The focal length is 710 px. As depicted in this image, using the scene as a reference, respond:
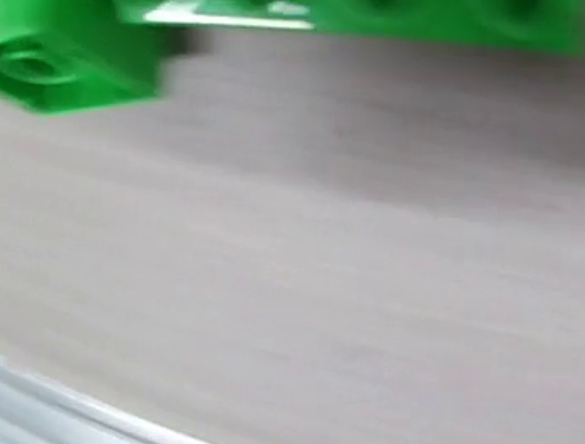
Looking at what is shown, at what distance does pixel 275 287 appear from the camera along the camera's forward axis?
14.4 centimetres

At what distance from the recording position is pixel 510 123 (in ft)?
0.340

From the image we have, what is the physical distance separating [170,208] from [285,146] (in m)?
0.033

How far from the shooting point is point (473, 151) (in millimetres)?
109

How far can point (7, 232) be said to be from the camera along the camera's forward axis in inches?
6.87

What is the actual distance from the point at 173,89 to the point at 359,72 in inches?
1.42

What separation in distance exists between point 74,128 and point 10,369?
12.0 centimetres

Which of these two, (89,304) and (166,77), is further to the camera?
(89,304)

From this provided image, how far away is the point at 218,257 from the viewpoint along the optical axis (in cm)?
14.6

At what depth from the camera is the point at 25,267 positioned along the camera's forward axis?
0.590 feet

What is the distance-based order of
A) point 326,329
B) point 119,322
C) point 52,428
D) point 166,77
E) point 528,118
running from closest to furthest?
point 528,118, point 166,77, point 326,329, point 119,322, point 52,428

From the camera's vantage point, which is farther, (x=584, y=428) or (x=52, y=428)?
(x=52, y=428)

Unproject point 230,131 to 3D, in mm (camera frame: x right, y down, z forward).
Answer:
(-11, -16, 125)

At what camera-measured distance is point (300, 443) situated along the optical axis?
0.178 meters

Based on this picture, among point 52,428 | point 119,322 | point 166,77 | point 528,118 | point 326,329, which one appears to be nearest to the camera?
point 528,118

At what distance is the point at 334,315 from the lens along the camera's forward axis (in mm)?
143

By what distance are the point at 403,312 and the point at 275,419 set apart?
5.8 centimetres

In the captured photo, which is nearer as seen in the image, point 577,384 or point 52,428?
point 577,384

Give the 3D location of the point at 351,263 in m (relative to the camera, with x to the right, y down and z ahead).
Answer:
(0.011, 0.008, 0.133)

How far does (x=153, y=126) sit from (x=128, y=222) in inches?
1.09

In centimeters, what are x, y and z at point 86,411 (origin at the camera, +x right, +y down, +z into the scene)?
(-6.9, 6.2, 21.6)

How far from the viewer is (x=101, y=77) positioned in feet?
0.350
